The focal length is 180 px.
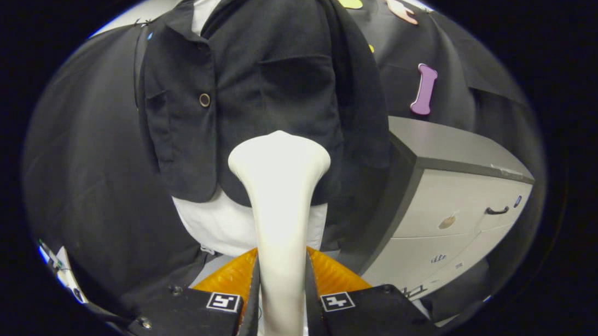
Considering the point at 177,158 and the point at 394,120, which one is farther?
the point at 394,120

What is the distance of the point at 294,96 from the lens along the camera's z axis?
226 mm

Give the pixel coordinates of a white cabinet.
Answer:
[455,209]

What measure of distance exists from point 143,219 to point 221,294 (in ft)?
3.48

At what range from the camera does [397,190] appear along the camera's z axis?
0.785 ft

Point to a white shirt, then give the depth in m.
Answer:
(226, 226), 0.326 m

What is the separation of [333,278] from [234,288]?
0.06m

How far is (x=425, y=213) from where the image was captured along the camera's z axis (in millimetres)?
227

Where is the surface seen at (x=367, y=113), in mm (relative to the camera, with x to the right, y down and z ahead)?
(101, -93, 235)

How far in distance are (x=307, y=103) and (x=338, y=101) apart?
0.171ft

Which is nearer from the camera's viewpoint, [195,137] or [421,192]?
[421,192]

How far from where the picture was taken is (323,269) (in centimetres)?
9.5

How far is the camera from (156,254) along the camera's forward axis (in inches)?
28.65

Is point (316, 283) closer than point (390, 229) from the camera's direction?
Yes

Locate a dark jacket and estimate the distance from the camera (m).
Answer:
(264,89), 0.221 m

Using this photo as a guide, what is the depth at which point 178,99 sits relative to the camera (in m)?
0.23

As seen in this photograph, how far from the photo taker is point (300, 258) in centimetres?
10.7

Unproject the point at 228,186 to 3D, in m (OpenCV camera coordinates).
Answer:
(-0.122, 0.037, 0.286)

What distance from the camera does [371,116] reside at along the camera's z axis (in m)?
0.23

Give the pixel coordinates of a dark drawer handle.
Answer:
[498,211]

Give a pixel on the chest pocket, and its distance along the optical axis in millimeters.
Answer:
(297,75), 211 millimeters

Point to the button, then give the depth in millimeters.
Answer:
(204, 99), 231 millimeters

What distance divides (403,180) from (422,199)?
5.1cm
